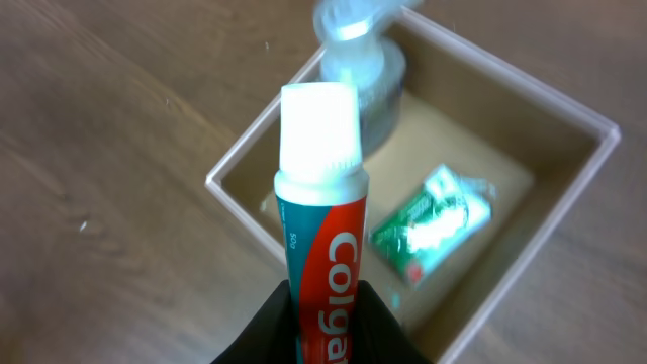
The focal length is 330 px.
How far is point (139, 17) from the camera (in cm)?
42.1
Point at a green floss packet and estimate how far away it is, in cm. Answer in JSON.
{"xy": [446, 211], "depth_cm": 26.1}
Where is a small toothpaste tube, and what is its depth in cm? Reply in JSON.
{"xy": [321, 177], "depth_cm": 6.6}
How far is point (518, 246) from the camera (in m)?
0.199
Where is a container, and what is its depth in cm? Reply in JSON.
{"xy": [488, 122], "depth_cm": 27.4}
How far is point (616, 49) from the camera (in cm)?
31.0
